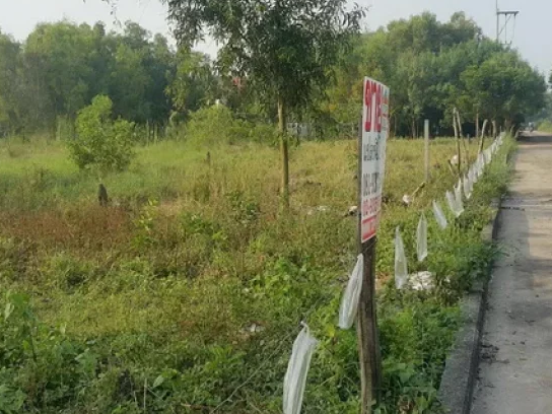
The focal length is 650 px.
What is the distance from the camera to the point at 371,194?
3141 mm

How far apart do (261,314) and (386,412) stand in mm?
1702

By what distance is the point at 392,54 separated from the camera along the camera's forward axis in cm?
5126

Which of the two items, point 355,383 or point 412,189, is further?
point 412,189

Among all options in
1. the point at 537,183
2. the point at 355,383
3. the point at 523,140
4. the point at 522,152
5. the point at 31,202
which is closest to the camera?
the point at 355,383

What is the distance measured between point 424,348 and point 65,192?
8.92 meters

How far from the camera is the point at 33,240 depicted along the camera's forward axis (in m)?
7.70

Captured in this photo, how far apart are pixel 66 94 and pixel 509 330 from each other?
104ft

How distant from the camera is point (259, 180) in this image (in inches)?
486

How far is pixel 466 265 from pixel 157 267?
9.89 ft

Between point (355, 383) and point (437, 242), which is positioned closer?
point (355, 383)

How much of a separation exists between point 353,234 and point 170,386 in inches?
170

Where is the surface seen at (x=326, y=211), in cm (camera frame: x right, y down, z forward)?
(70, 6, 917)

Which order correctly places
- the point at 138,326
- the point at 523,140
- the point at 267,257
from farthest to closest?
the point at 523,140 → the point at 267,257 → the point at 138,326

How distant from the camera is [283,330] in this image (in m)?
4.62

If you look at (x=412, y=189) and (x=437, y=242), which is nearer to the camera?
(x=437, y=242)

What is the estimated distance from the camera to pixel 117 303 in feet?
17.5

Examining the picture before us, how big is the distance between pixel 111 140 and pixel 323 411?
10.9m

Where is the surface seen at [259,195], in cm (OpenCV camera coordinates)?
(-27, -19, 1048)

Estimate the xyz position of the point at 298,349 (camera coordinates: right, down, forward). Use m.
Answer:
(0.10, 0.60, 2.74)

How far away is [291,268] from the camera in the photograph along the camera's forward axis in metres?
5.98

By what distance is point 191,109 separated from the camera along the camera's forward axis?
17.9m

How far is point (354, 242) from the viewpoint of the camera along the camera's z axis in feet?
24.0
